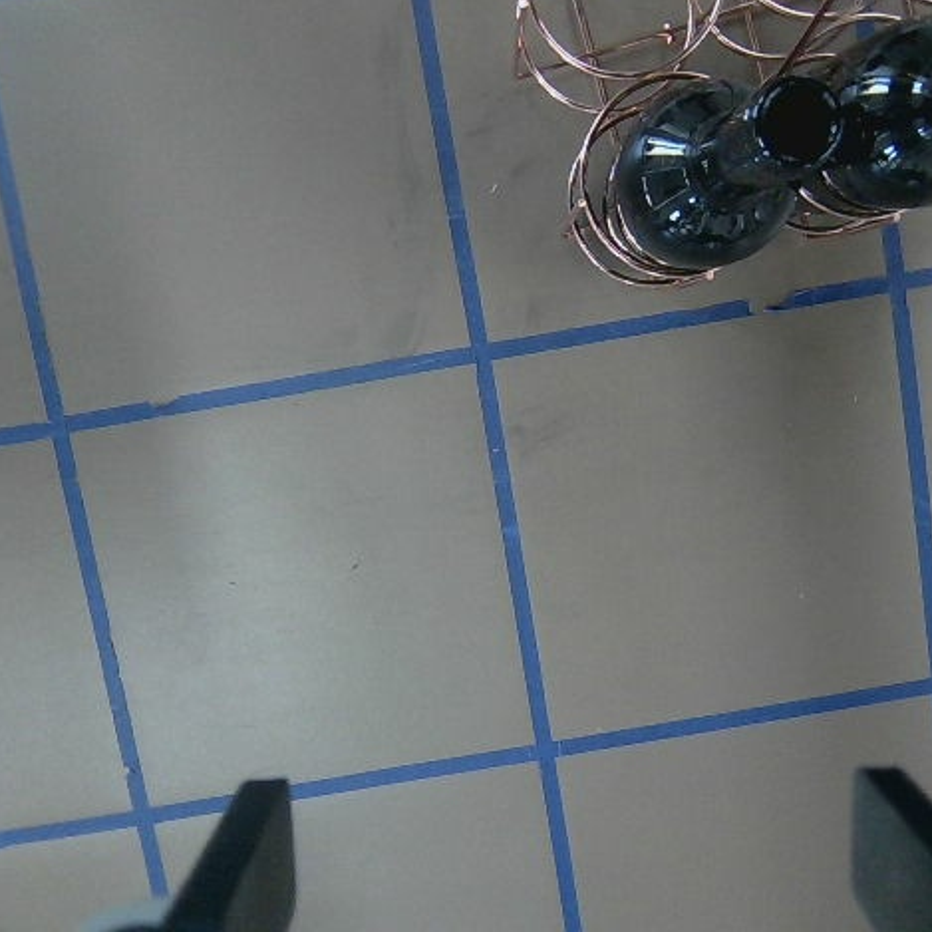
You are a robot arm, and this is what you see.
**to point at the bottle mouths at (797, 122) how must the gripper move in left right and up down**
Right 7.3 cm, up 14.3 cm

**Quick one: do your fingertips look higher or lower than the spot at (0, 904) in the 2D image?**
Higher

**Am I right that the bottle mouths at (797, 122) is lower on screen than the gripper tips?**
No

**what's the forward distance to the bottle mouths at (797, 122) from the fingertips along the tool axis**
Around 11.3 cm

